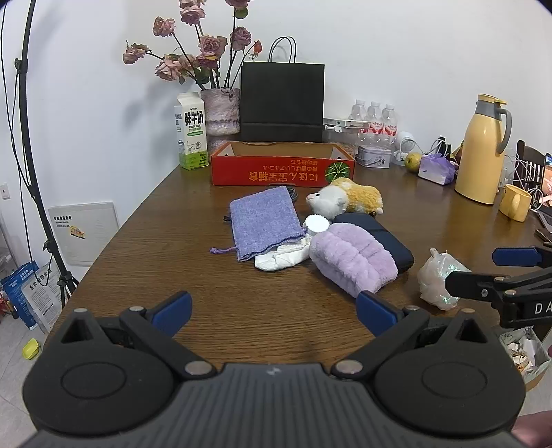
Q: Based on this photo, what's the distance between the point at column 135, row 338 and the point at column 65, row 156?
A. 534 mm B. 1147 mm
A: B
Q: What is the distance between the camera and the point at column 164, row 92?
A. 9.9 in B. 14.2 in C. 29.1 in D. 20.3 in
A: C
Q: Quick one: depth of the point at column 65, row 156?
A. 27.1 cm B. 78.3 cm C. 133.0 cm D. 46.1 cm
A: B
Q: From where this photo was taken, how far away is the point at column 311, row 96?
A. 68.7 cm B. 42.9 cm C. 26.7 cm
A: A
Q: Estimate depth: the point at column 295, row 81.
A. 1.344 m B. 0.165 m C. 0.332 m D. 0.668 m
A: D
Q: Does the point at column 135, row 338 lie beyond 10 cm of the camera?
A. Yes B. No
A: B
